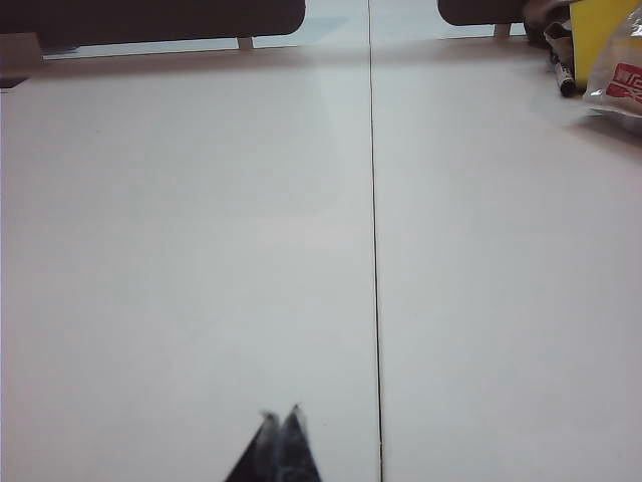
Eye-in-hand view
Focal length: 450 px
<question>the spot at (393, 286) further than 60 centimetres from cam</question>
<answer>no</answer>
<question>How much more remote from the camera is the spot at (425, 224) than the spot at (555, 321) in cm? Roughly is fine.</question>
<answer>8 centimetres</answer>
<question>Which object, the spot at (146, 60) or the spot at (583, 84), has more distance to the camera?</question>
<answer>the spot at (146, 60)</answer>
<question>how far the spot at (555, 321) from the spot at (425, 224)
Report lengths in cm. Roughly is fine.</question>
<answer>11 centimetres</answer>
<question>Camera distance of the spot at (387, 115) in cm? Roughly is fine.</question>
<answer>50 centimetres</answer>
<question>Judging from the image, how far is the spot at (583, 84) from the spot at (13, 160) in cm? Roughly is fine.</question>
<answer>61 centimetres</answer>
